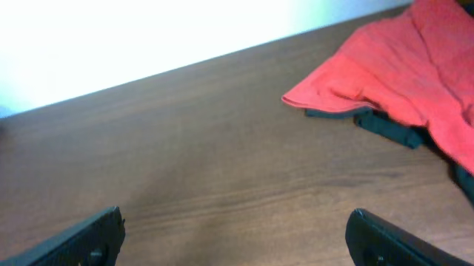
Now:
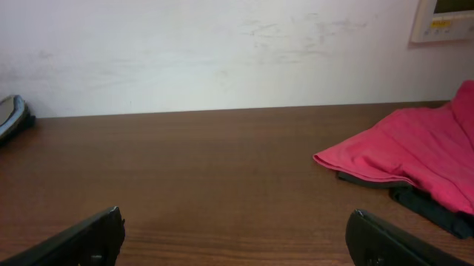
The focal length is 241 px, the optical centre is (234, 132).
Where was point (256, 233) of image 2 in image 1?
[239, 186]
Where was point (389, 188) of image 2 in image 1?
[353, 115]
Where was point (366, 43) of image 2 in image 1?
out of view
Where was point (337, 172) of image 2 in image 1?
[305, 109]
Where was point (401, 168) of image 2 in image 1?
[362, 93]
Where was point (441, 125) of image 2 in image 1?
[401, 36]
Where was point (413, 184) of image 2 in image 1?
[373, 107]
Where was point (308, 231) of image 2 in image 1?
[284, 173]
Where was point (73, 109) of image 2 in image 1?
[30, 101]
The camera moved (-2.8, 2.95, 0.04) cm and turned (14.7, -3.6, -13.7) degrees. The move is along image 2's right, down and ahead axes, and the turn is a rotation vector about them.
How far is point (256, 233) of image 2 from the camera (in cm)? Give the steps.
Same point in image 1: (239, 186)
Lens distortion: small
Corrected for the turn = (239, 186) rotated by (-14.7, 3.6, 13.7) degrees = (233, 258)
Disparity in y = 258 - 233 = 25 px
Pixels from centre = 258 - 132 = 126 px
Depth = (focal length × move down - pixels from centre × move ahead) / disparity = (241 × 2.95 - 126 × 0.04) / 25 = (710.95 - 5.04) / 25 = 705.91 / 25 = 28.2 cm
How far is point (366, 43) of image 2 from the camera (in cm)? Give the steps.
Same point in image 1: out of view, so can't triangulate
Depth ≈ 53.3 cm
